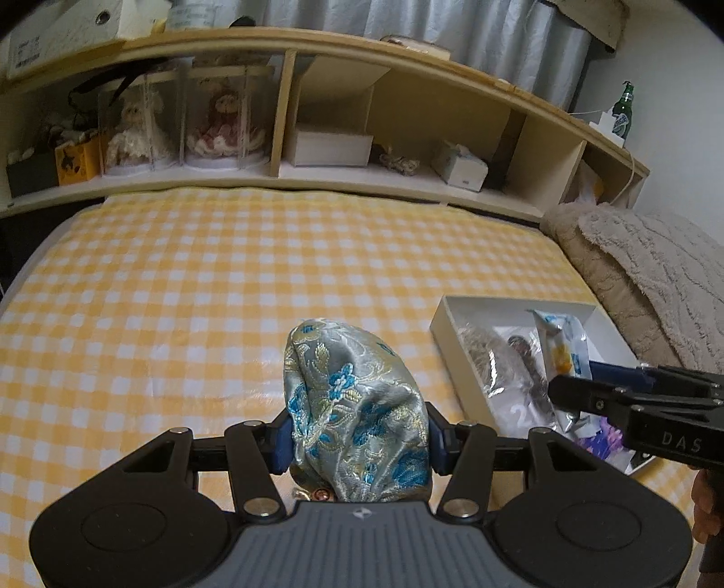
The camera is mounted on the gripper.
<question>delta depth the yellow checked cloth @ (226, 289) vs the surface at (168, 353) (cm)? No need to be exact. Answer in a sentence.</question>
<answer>Relative to the camera, the yellow checked cloth @ (226, 289) is deeper than the surface at (168, 353) by 8 centimetres.</answer>
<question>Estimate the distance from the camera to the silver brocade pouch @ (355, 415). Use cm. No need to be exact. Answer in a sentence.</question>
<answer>The silver brocade pouch @ (355, 415) has a depth from the camera of 12 centimetres.</answer>
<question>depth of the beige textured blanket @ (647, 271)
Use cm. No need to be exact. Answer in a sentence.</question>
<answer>The camera depth at the beige textured blanket @ (647, 271) is 48 centimetres.</answer>
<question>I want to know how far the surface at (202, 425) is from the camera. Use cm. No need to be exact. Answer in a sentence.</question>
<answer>The surface at (202, 425) sits 27 centimetres from the camera.</answer>
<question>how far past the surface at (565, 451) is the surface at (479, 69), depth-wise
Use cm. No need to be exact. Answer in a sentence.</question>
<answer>The difference in camera distance, the surface at (479, 69) minus the surface at (565, 451), is 65 centimetres.</answer>
